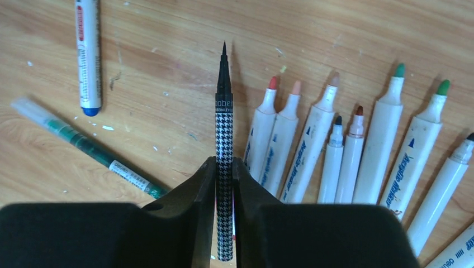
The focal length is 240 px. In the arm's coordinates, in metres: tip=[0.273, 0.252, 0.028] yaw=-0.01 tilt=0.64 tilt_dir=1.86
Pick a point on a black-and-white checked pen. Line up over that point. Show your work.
Black-and-white checked pen: at (224, 101)
Where the gripper would land: (228, 158)
Offset right in the picture ≈ 0.003 m
Offset up in the picture ≈ 0.040 m
Picture right, in the arm's axes = (cos(yaw), sin(yaw)) = (cos(-0.01), sin(-0.01)) = (1.000, -0.010)
Picture up, in the arm's axes = (-sin(yaw), cos(yaw)) = (0.010, 1.000)
Move = offset right * picture right + offset up * picture up = 0.003 * (1.000, -0.010) + 0.040 * (0.010, 1.000) = (0.003, 0.040) m
Target = tip + move = (0.273, 0.252) + (0.003, 0.040) = (0.276, 0.292) m
Distance to move = sqrt(0.003^2 + 0.040^2) = 0.040 m
Lined up to begin with (within 0.02 m)? 0.040 >= 0.02, so no
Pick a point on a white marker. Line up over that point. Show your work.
White marker: at (450, 175)
Where the gripper would land: (228, 158)
Offset right in the picture ≈ 0.123 m
Offset up in the picture ≈ 0.002 m
Picture right, in the arm's axes = (cos(yaw), sin(yaw)) = (cos(-0.01), sin(-0.01)) = (1.000, -0.010)
Picture up, in the arm's axes = (-sin(yaw), cos(yaw)) = (0.010, 1.000)
Move = offset right * picture right + offset up * picture up = 0.123 * (1.000, -0.010) + 0.002 * (0.010, 1.000) = (0.123, 0.001) m
Target = tip + move = (0.273, 0.252) + (0.123, 0.001) = (0.396, 0.253) m
Distance to move = sqrt(0.123^2 + 0.001^2) = 0.123 m
Lined up to begin with (within 0.02 m)? 0.123 >= 0.02, so no
